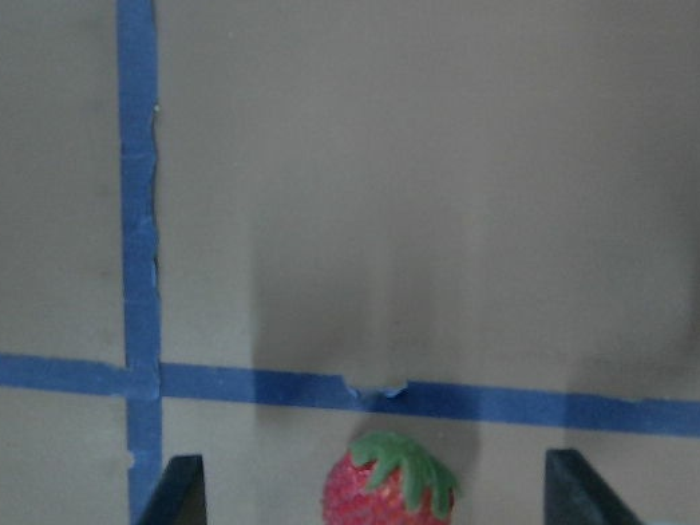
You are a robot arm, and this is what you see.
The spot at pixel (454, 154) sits 6 in from the camera.
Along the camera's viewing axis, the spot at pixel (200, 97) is 6 in out.
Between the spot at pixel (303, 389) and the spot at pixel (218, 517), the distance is 2 in.
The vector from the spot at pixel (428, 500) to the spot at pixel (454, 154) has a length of 3 in.
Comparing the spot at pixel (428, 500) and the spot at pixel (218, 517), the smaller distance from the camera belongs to the spot at pixel (428, 500).
